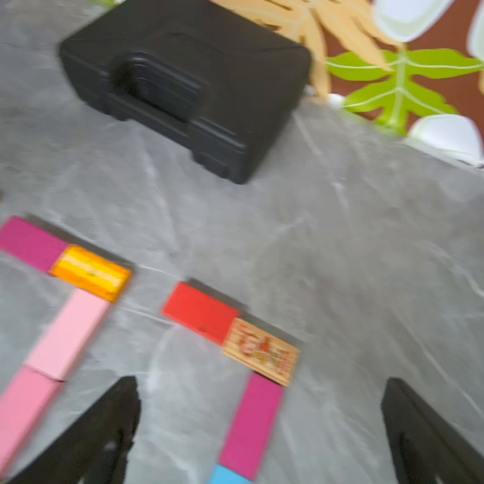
[request] Give me a length estimate for the red block at (197, 311). In m, please.
[reply] 0.057
[request] How far away does the magenta block at (246, 443) sit from the point where this was shot, in m?
[reply] 0.213
[request] dist the red block at (197, 311) to the magenta block at (246, 443), in m?
[reply] 0.099
